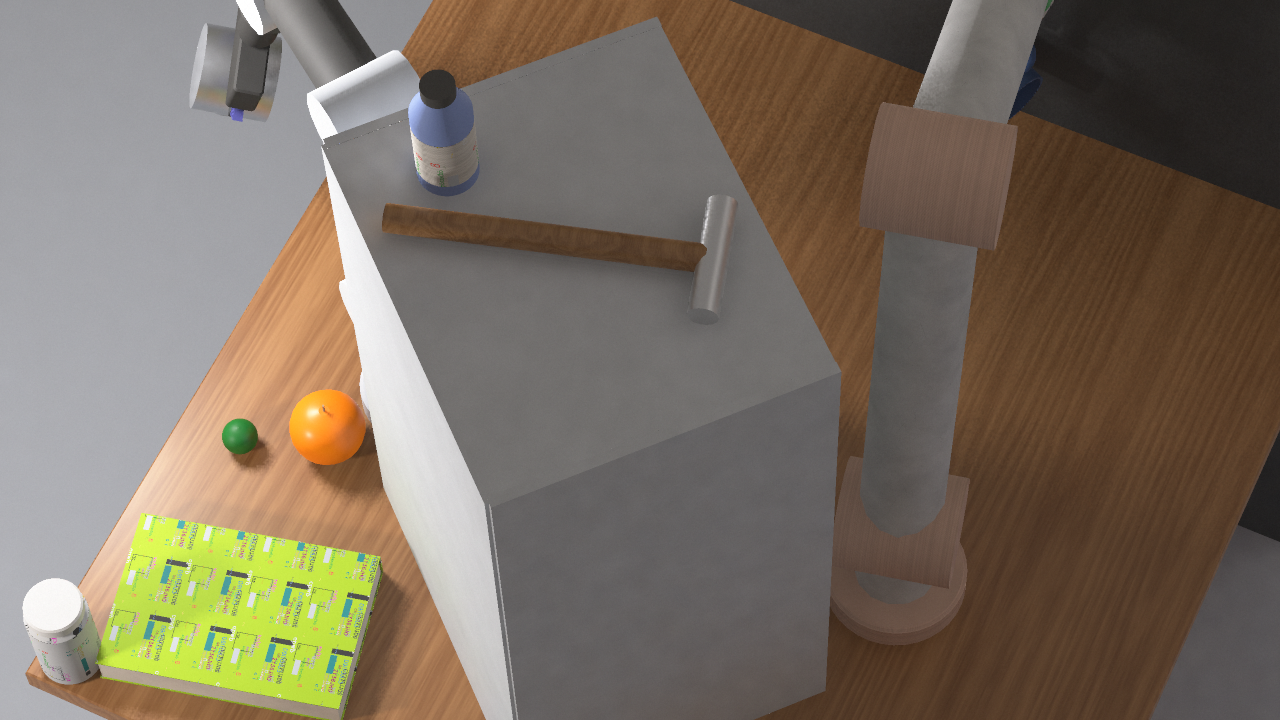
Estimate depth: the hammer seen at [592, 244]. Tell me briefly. 3.08 metres or so.
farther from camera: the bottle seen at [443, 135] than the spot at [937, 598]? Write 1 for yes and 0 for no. 0
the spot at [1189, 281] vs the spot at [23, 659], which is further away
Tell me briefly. The spot at [23, 659] sits farther back.
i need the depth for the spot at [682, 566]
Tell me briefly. The camera is 3.23 metres from the spot at [682, 566].
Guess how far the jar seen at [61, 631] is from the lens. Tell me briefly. It's 3.51 metres away.
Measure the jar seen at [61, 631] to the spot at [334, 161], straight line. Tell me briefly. Roughly 0.63 metres in a straight line.
